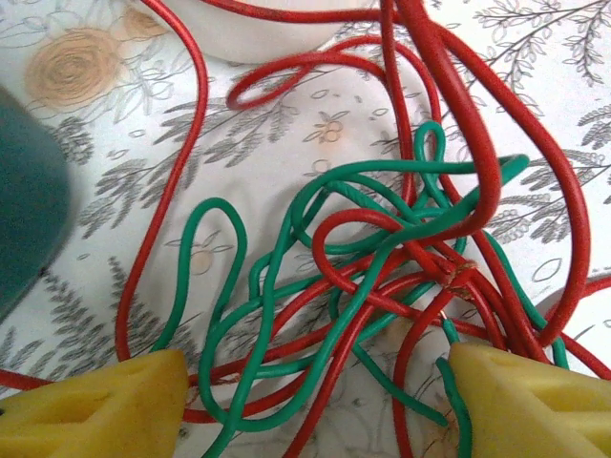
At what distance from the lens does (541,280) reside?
112 millimetres

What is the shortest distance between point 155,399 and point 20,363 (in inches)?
2.70

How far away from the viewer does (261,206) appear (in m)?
0.126

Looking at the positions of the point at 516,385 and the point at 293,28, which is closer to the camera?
the point at 516,385

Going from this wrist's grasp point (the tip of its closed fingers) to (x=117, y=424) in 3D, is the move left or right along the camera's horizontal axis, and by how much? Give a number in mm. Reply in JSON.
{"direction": "left", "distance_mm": 35}

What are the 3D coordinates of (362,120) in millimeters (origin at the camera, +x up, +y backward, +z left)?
(39, -135, -19)

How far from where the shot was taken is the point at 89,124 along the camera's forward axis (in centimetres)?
14.2

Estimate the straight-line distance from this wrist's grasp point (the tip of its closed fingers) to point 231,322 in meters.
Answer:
0.029

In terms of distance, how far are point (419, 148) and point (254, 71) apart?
6.7cm

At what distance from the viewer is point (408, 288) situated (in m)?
0.109

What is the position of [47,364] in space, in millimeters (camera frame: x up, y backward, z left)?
(-42, -114, 81)

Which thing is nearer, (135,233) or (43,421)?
(43,421)

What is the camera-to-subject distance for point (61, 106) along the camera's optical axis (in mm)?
146

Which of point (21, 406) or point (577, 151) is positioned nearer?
point (21, 406)

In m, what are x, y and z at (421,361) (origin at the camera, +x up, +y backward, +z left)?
(-0.038, -0.107, -0.033)

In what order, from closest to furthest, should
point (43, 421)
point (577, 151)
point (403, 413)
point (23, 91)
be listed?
point (43, 421) < point (403, 413) < point (577, 151) < point (23, 91)

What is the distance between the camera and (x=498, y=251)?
4.43 inches

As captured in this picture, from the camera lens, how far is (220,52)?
0.147 metres

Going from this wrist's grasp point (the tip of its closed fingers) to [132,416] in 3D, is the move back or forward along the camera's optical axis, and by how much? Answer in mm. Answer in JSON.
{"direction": "back", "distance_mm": 26}

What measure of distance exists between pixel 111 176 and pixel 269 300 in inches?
3.07

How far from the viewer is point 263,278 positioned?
0.383 ft

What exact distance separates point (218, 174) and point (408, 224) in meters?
0.068

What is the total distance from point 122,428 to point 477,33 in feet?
0.554

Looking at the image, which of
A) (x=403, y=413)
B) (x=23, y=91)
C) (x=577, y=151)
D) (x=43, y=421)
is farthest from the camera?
(x=23, y=91)

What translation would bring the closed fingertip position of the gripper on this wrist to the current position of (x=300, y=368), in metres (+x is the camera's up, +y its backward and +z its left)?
(-0.004, -0.008, 0.004)

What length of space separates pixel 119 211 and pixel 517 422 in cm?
12.8

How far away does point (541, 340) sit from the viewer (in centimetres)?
9.2
